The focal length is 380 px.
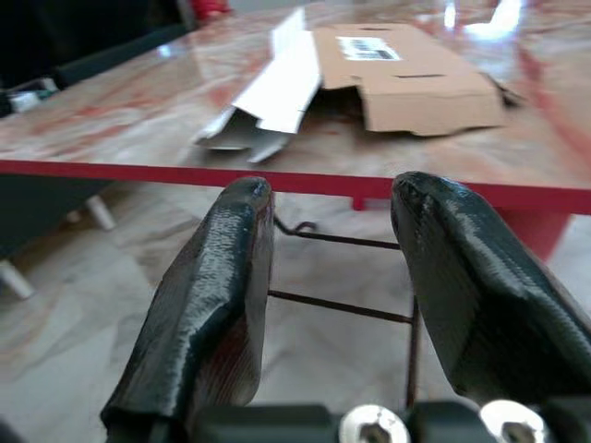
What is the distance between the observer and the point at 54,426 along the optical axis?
929 mm

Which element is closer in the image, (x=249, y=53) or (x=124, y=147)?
(x=124, y=147)

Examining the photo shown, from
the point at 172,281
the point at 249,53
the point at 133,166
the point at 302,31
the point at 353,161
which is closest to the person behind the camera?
the point at 172,281

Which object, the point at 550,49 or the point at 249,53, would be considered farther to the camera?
the point at 249,53

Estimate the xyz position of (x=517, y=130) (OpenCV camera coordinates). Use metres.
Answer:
(0.168, -0.065, 0.275)

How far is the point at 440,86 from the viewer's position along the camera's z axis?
0.964 feet

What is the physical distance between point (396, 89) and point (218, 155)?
0.508 ft

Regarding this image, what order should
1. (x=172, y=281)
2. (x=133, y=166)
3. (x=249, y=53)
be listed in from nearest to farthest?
1. (x=172, y=281)
2. (x=133, y=166)
3. (x=249, y=53)

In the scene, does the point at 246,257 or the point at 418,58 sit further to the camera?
the point at 418,58

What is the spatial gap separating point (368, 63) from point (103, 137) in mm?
305

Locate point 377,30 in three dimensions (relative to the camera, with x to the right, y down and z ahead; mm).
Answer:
(108, -236, 469)

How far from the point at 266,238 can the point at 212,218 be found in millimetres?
17

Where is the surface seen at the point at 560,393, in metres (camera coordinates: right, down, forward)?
(0.043, 0.028, 0.060)

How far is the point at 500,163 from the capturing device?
24.6 centimetres

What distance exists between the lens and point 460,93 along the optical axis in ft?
0.938

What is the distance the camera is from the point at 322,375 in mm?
908

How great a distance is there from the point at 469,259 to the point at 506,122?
0.276 metres

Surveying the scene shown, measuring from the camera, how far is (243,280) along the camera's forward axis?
0.058 meters

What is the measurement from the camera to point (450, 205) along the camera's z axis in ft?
0.228

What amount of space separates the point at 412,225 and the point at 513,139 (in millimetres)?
233

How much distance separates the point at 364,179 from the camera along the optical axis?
0.860 ft

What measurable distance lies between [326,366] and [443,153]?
777mm

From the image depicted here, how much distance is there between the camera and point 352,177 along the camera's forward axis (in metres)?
0.265
